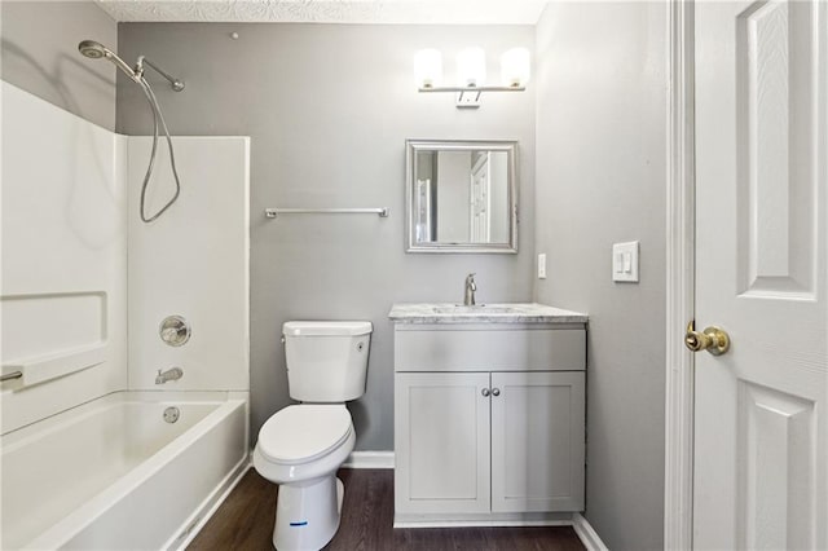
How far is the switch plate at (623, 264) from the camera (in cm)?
109.1
